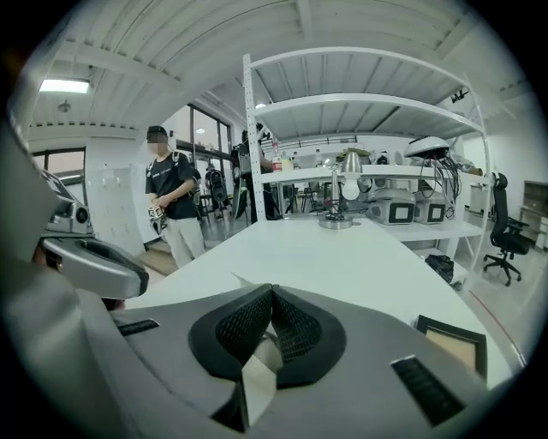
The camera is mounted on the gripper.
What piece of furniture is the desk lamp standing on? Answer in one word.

Table

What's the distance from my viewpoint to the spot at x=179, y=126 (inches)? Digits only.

122.4

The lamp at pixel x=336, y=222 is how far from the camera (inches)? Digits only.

19.4

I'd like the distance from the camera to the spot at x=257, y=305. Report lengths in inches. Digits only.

3.1

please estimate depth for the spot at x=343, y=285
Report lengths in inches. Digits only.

7.9

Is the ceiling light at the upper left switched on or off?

The ceiling light is switched on.

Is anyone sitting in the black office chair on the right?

No, the black office chair is empty.

